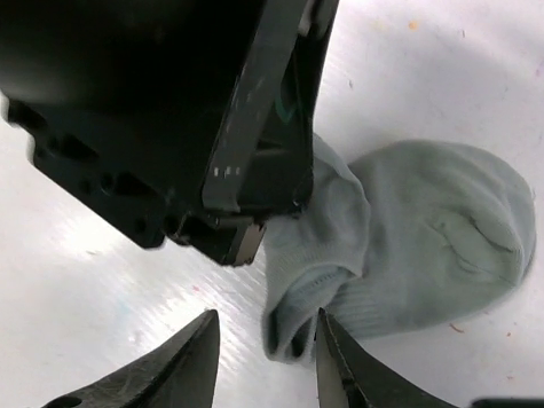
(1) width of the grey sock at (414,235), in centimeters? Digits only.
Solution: 10.6
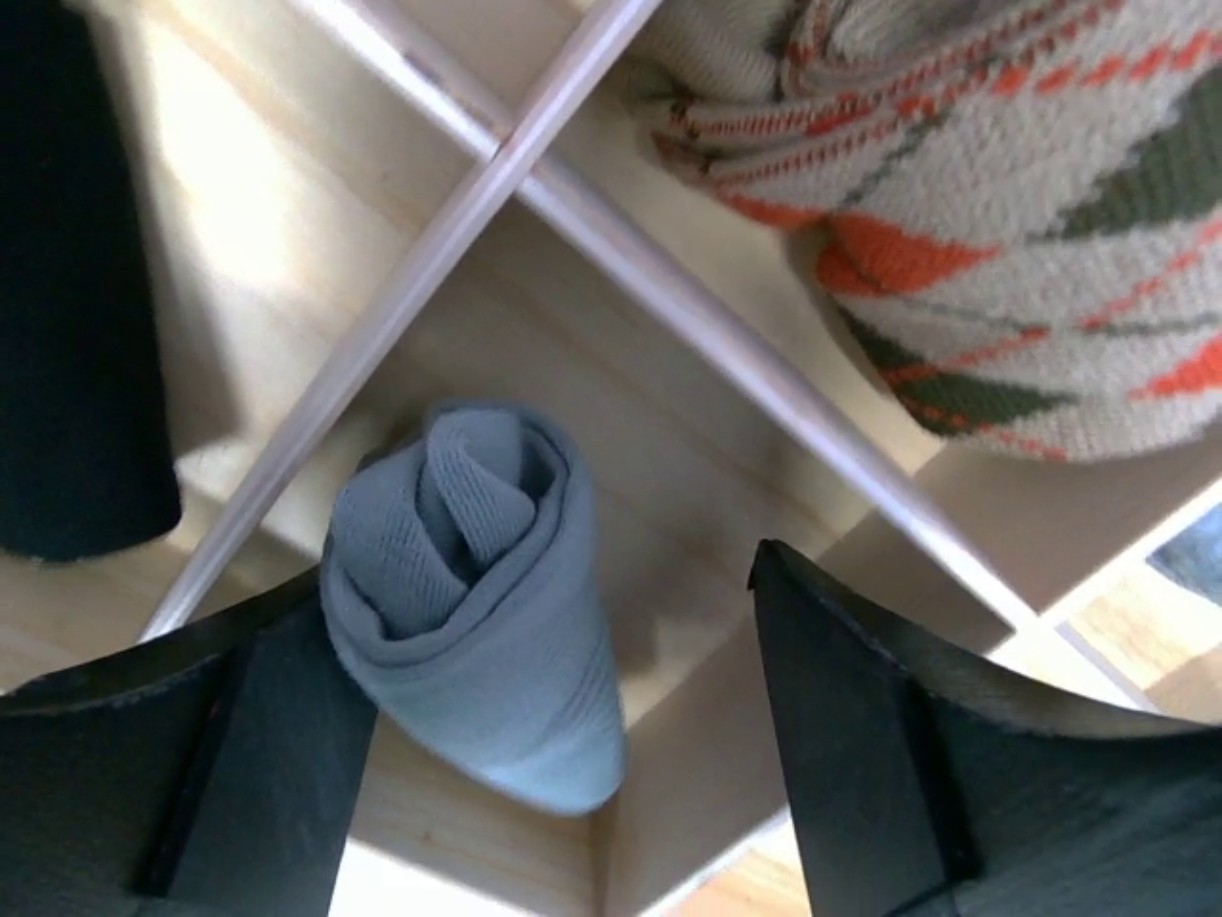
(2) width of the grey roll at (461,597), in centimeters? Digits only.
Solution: 3.8
